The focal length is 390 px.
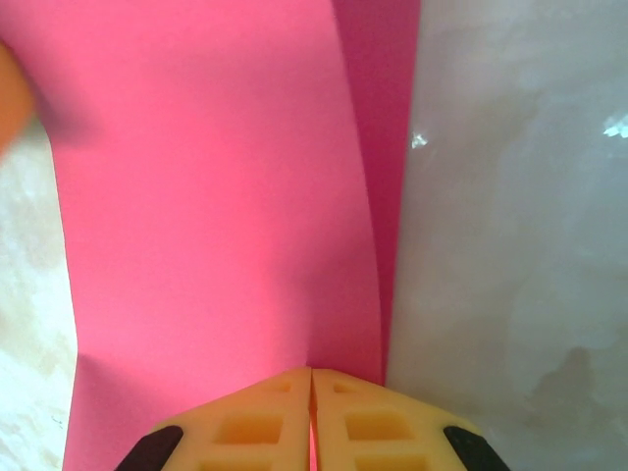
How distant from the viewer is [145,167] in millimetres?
91

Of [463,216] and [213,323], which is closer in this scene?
[463,216]

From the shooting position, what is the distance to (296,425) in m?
0.064

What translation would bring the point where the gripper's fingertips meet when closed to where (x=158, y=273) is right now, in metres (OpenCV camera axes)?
(-0.041, -0.027, 0.006)

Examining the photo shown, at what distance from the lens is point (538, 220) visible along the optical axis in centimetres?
6.4

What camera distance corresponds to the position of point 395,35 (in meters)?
0.063

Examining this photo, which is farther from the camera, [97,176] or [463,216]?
[97,176]

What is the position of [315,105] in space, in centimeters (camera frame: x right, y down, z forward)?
(0.0, -2.5, 7.1)

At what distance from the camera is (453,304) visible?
0.073 m

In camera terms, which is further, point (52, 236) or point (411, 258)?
point (52, 236)

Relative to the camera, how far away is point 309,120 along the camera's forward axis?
0.072 metres

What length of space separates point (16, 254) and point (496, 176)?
143mm

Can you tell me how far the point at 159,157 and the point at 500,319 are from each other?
79 mm

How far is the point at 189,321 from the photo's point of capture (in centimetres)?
10.0

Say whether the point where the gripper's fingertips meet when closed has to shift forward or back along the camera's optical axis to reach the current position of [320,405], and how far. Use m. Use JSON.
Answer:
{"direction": "back", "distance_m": 0.023}

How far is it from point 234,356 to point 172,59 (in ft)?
0.230

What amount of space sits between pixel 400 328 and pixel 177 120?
65 mm

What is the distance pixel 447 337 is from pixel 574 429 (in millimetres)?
28

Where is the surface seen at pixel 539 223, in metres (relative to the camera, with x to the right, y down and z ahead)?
(0.037, -0.003, 0.064)

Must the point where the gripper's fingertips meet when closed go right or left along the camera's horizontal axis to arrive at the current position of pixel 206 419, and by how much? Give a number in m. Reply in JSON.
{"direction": "left", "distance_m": 0.019}

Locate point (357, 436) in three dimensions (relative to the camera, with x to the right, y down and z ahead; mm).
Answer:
(8, 37, 71)

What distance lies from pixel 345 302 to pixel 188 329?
0.151ft

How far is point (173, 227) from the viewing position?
9.3cm

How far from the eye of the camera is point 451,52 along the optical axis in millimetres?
62

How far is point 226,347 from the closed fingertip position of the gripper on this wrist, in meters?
0.025
